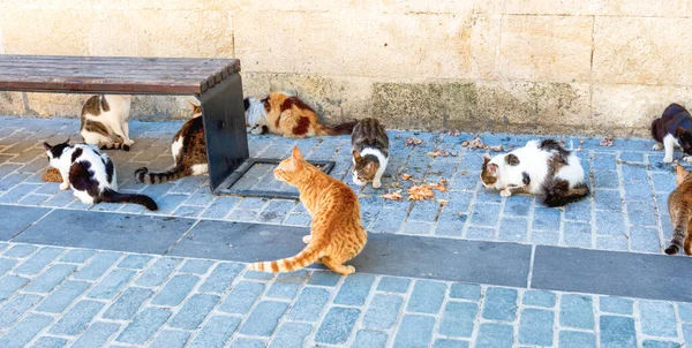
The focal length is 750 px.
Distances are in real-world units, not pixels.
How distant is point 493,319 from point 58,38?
242 inches

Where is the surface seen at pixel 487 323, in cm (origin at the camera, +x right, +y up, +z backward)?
(82, -86, -432)

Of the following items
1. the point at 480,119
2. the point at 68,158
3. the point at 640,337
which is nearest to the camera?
the point at 640,337

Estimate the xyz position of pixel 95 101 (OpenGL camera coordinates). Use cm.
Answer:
(-248, 71, -737)

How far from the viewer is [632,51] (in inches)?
276

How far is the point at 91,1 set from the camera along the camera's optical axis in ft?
26.5

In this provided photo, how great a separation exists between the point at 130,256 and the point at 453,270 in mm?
2269

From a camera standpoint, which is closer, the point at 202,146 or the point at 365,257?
the point at 365,257

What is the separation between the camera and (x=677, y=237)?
505cm

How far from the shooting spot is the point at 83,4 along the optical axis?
8.09m

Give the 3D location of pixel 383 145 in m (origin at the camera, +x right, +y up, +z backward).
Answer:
(0.33, 0.25, -6.54)

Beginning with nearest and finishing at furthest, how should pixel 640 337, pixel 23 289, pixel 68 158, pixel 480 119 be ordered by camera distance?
1. pixel 640 337
2. pixel 23 289
3. pixel 68 158
4. pixel 480 119

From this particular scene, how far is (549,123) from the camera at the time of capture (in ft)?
24.4

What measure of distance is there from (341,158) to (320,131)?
739 millimetres

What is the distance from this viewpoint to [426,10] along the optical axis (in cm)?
730

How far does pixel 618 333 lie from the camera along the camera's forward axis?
416cm

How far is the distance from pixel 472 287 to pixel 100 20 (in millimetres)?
5415

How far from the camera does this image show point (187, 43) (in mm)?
8008

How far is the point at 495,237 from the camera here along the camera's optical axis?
211 inches

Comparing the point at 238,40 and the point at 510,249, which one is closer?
the point at 510,249

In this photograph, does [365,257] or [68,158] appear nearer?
[365,257]

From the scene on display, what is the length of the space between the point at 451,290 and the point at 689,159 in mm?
3077

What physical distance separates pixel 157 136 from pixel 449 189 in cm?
336
